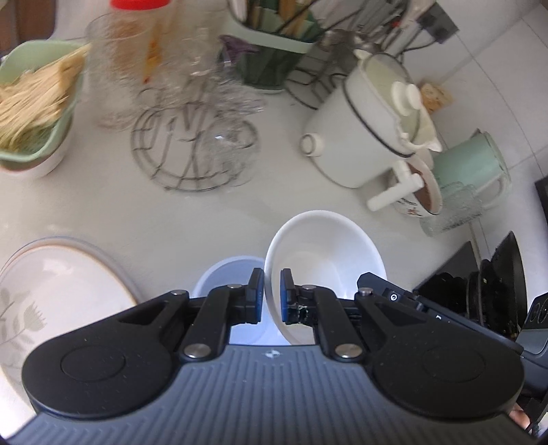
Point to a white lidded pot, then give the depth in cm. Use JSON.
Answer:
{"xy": [369, 130], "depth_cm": 33.1}

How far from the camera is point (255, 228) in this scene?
1.124 feet

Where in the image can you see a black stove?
(496, 280)

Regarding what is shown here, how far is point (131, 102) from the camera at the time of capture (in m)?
0.28

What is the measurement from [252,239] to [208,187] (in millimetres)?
91

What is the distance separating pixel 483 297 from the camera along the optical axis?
420 millimetres

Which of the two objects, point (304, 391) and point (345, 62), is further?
point (345, 62)

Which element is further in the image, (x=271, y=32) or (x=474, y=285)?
(x=474, y=285)

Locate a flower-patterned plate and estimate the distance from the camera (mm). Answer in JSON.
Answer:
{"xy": [61, 283], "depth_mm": 197}

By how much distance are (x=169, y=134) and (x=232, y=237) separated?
0.17 m

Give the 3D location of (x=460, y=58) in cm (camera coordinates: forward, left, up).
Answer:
(57.6, -64.2, 54.1)

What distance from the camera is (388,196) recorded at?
0.40m

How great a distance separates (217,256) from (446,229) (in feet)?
1.70

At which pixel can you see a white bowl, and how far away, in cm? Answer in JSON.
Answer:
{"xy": [325, 254], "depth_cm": 22.2}

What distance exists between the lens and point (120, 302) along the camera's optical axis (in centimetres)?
20.2

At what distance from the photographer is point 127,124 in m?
0.30

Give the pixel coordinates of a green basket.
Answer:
[34,102]

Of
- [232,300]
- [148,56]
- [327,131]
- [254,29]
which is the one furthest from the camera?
[327,131]

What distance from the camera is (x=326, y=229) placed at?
0.21 meters

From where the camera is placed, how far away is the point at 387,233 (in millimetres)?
467

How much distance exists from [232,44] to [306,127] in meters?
0.21

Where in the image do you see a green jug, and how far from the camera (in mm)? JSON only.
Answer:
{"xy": [475, 160], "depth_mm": 491}

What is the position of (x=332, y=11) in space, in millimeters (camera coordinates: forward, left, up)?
(379, -115, 403)
